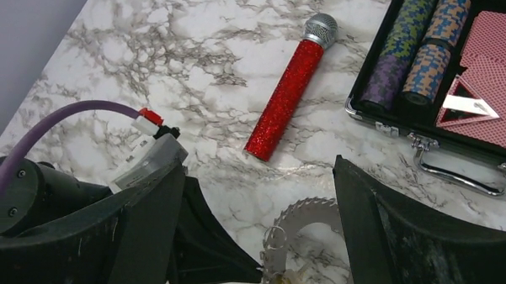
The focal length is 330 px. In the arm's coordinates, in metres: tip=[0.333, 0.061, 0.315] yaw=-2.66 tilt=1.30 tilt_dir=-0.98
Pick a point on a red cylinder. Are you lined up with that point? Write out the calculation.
Red cylinder: at (263, 142)
Going straight down, the gripper lands at: (354, 227)
Error right in the image ≈ -0.106 m
Error up in the image ≈ 0.115 m
Image right, in the arm's axes = (cos(yaw), sin(yaw)) = (cos(-2.66), sin(-2.66)) = (-0.886, -0.463)
Image up, in the arm's axes = (-sin(yaw), cos(yaw)) = (0.463, -0.886)
Move = error right · image right + error up · image up = -0.106 · (-0.886, -0.463) + 0.115 · (0.463, -0.886) = (0.147, -0.053) m
New position = tip + move = (0.333, 0.061) + (0.147, -0.053) = (0.480, 0.008) m
Distance to move = √(0.147² + (-0.053)²) = 0.156 m
Lined up (within 0.02 m)? 0.156 ≥ 0.02, so no
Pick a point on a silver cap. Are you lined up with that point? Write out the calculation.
Silver cap: at (321, 28)
Going straight down, the gripper lands at: (354, 227)
Error right in the image ≈ -0.009 m
Error up in the image ≈ 0.268 m
Image right, in the arm's axes = (cos(yaw), sin(yaw)) = (cos(-2.66), sin(-2.66)) = (-0.886, -0.463)
Image up, in the arm's axes = (-sin(yaw), cos(yaw)) = (0.463, -0.886)
Move = error right · image right + error up · image up = -0.009 · (-0.886, -0.463) + 0.268 · (0.463, -0.886) = (0.132, -0.233) m
New position = tip + move = (0.333, 0.061) + (0.132, -0.233) = (0.465, -0.172) m
Distance to move = √(0.132² + (-0.233)²) = 0.268 m
Lined up (within 0.02 m)? 0.268 ≥ 0.02, so no
